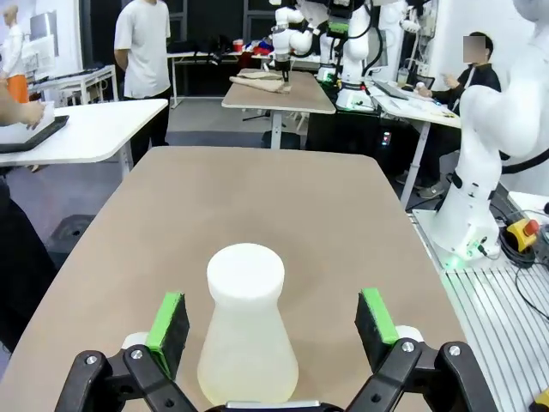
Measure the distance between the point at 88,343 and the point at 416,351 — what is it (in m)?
0.36

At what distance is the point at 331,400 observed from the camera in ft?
0.92

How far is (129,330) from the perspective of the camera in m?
0.33

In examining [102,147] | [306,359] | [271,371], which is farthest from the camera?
[102,147]

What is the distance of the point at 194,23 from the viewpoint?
3.86m

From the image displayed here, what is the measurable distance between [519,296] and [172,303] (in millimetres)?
781

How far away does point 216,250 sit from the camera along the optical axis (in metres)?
0.47

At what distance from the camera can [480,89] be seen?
53.4 cm

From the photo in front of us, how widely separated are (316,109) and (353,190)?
1018 mm

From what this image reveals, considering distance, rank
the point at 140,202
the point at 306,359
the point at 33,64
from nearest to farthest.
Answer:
1. the point at 306,359
2. the point at 140,202
3. the point at 33,64

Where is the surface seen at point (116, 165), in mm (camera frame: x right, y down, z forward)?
(-1503, -443, 2687)

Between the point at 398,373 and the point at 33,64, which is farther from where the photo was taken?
the point at 33,64

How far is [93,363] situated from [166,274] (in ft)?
1.14

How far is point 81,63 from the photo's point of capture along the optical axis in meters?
4.13

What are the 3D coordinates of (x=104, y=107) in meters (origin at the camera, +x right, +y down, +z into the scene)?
(-0.720, -0.442, 1.135)

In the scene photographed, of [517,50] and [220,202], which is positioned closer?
[220,202]

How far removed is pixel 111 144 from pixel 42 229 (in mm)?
1658

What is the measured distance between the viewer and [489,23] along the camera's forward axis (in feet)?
7.77

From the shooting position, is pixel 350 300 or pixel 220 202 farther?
pixel 220 202

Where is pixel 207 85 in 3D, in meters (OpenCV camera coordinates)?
(-1.010, -1.920, 4.391)

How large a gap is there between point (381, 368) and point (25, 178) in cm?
353.2

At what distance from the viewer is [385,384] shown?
0.09 metres

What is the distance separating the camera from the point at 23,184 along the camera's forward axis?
2375 mm
